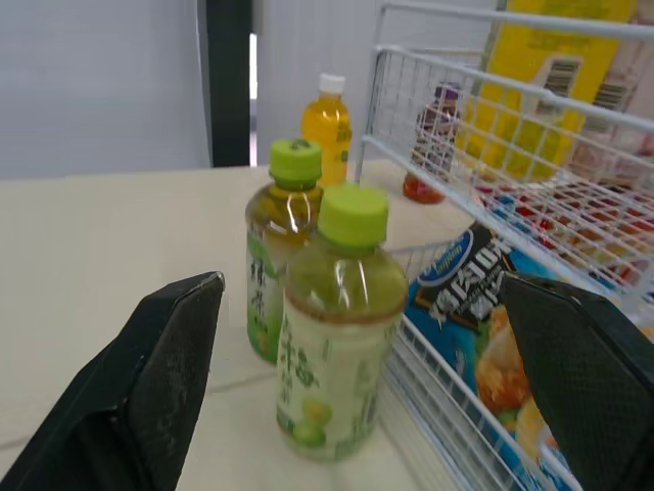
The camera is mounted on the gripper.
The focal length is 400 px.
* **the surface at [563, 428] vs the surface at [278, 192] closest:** the surface at [563, 428]
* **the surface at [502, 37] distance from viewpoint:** 8 inches
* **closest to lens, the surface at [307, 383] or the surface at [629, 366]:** the surface at [629, 366]
